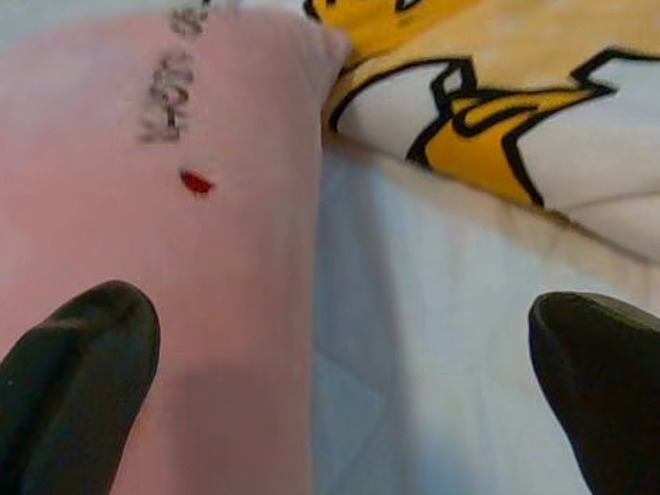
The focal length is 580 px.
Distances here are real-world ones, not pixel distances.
What distance is there between point [429, 107] and point [597, 373]? A rough figure will do.
About 7 in
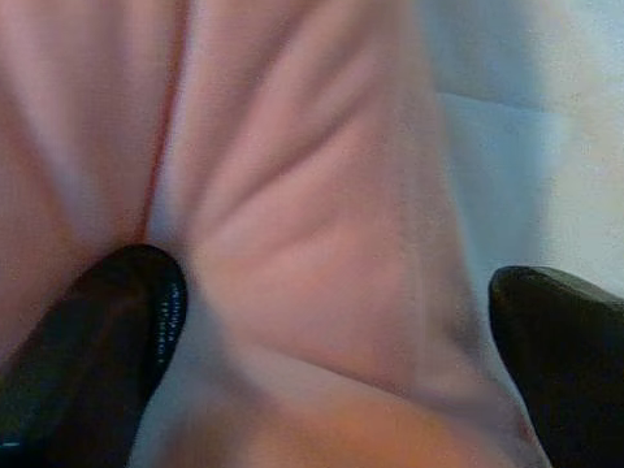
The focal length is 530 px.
What distance is there between point [291, 12] and point [529, 364]? A rough figure will do.
About 3 in
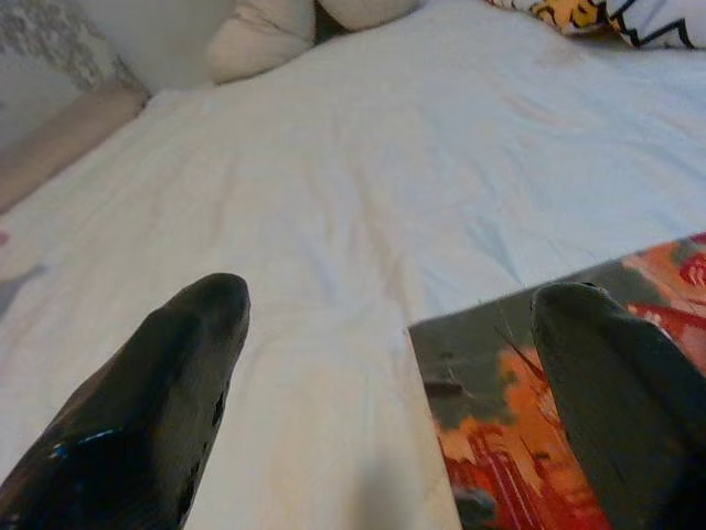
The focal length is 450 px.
What distance is there between point [339, 216] and point [305, 339]? A rough figure will do.
About 5 in
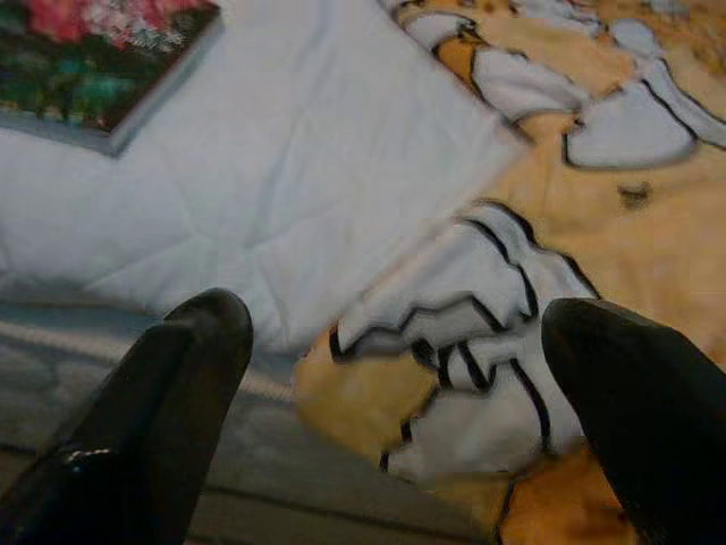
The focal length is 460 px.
What distance is there between point [259, 66] and point [354, 275]? A rough figure will do.
About 8 in
